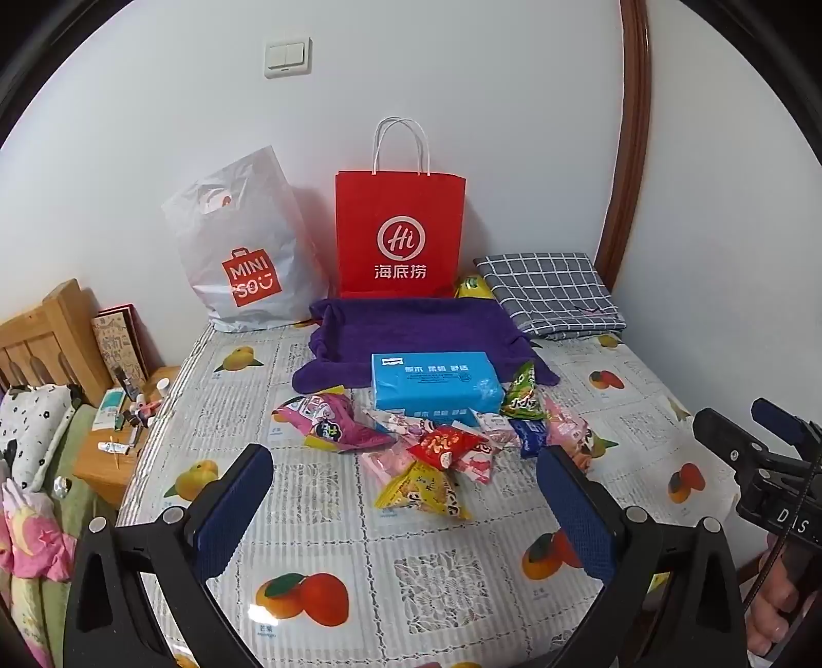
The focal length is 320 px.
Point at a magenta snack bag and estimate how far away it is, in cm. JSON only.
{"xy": [323, 416], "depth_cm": 29.9}
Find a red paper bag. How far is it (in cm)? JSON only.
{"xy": [398, 221], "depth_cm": 51.0}
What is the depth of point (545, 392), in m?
0.447
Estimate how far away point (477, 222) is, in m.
0.639
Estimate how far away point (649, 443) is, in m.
0.352
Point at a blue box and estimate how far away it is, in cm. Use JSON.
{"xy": [435, 386], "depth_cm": 36.1}
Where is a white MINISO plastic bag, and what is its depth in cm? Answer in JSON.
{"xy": [244, 244], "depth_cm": 44.2}
